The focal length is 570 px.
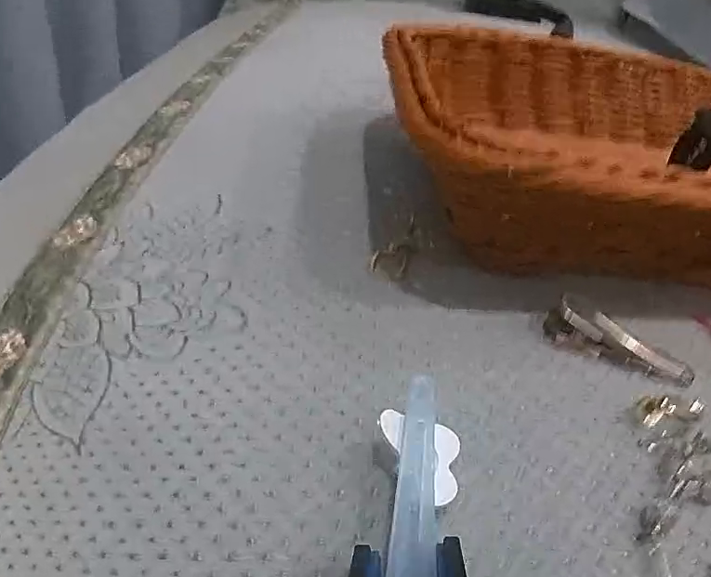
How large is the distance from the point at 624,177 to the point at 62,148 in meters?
0.38

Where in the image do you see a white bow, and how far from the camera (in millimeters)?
(447,447), 142 millimeters

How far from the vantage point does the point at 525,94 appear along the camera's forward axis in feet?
1.02

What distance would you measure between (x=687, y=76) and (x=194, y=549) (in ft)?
1.20

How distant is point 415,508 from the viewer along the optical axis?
119mm

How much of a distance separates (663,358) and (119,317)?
19.6 centimetres

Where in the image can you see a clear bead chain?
(689, 541)

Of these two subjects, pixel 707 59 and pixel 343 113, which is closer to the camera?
pixel 343 113

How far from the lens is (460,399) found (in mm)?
166

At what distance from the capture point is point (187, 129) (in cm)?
35.6

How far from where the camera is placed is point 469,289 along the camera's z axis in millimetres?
208

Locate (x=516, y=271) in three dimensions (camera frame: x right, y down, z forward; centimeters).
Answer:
(6.1, -0.8, 21.5)

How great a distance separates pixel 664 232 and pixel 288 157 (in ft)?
0.64

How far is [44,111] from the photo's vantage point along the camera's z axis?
527 millimetres

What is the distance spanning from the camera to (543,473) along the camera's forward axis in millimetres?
144

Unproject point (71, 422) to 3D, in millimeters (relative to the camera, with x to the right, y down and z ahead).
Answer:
(-91, 38, 163)

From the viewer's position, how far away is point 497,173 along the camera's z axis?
0.524ft

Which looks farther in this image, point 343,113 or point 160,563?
point 343,113

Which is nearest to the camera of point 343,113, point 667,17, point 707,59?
point 343,113
